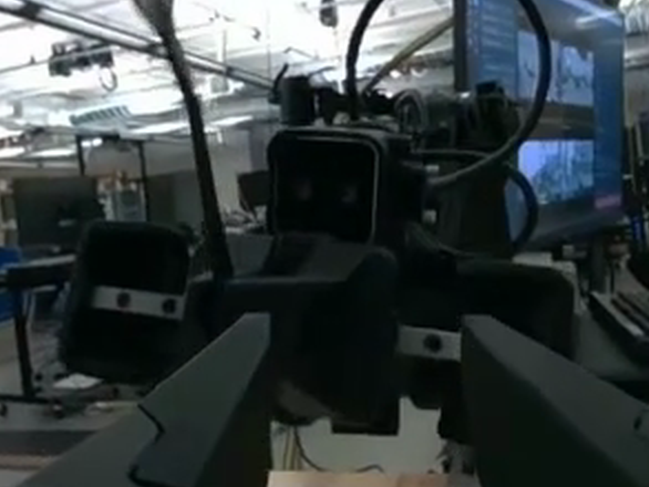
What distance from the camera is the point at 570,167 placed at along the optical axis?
1.21 meters

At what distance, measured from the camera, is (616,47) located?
1.40 m

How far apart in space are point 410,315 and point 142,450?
207 millimetres

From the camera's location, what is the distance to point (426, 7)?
5.19 m

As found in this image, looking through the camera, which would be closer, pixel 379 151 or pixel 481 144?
pixel 379 151

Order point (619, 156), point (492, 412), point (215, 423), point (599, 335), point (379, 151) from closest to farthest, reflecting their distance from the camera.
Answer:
point (215, 423) < point (492, 412) < point (379, 151) < point (599, 335) < point (619, 156)

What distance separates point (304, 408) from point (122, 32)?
510.8cm

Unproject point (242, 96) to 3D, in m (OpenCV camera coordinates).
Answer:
(-0.663, -1.189, 5.732)

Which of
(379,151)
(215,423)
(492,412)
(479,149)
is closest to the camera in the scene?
(215,423)

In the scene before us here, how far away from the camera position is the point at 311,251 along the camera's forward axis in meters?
0.26

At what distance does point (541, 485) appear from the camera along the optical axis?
0.08m

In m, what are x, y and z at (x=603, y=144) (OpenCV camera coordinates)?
(0.517, -0.184, 1.338)

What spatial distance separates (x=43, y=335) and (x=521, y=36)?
4.45m

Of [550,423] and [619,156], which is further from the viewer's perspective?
[619,156]

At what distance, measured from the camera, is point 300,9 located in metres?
5.46

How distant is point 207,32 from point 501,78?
4.66m

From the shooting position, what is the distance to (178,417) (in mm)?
71

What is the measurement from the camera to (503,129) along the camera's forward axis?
0.55 metres

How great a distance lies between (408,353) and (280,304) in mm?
65

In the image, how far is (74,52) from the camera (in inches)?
216.66

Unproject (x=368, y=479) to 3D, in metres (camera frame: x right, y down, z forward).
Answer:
(0.049, 0.265, 0.820)

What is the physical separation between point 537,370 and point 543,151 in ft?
3.58
